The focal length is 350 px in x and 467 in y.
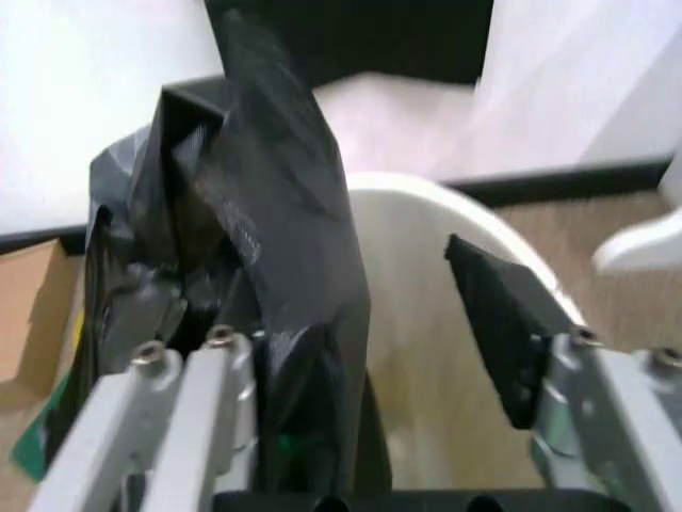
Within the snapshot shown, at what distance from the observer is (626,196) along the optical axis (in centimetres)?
58.4

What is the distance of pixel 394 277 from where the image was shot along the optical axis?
323 millimetres

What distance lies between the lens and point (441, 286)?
0.296 metres

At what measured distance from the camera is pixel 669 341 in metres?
0.459

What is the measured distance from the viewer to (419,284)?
31.1cm

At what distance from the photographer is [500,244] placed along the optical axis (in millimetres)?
234

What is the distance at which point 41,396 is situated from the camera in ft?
1.629

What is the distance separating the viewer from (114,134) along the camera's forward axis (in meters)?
0.509
